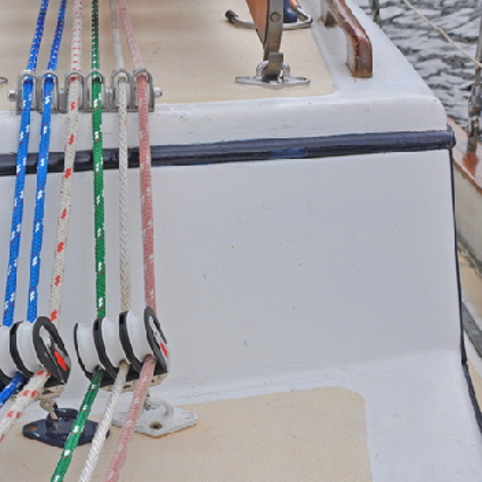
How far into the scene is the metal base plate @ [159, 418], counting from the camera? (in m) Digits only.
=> 1.34
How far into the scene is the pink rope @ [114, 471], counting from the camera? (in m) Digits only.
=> 1.08
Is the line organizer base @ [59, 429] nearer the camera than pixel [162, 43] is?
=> Yes
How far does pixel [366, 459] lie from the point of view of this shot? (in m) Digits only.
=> 1.28
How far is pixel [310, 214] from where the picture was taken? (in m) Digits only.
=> 1.37
